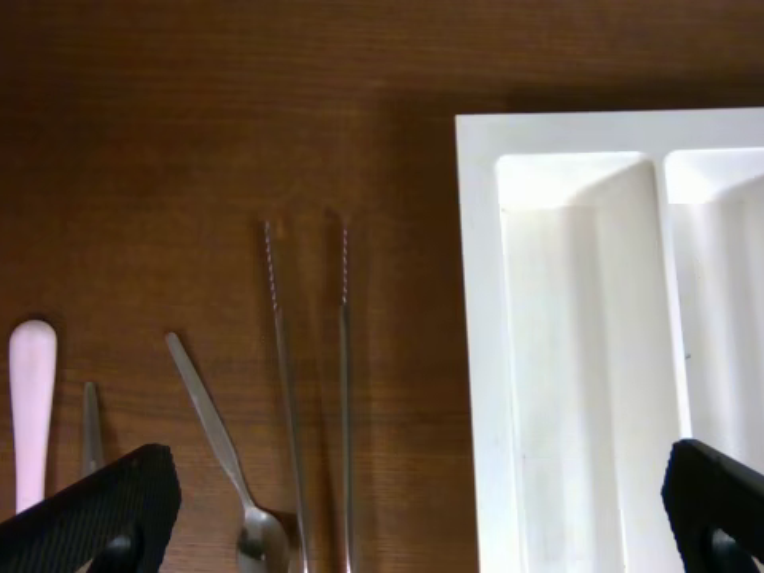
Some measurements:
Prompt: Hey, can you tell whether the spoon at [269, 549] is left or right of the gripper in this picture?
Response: left

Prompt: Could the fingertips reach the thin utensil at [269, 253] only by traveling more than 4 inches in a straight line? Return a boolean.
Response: true

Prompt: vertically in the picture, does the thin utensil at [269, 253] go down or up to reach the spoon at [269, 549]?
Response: down

